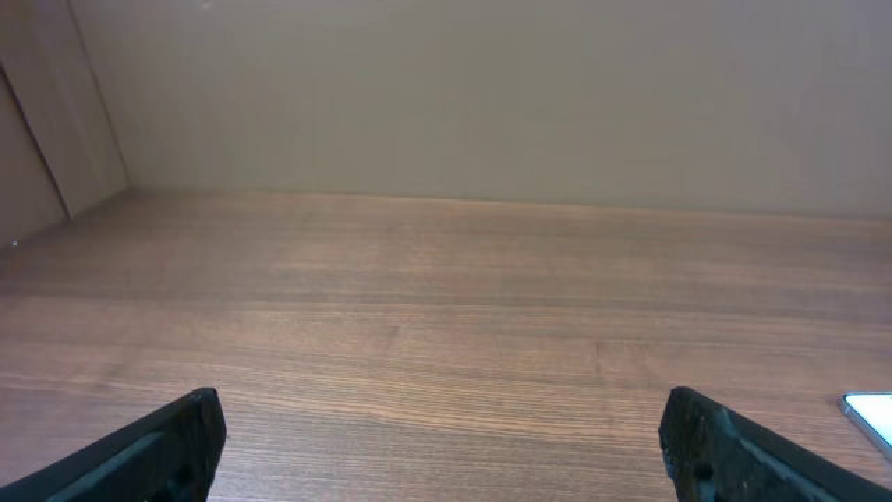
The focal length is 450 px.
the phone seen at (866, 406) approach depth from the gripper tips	157mm.
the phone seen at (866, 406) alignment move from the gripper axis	Right 285mm, down 156mm.
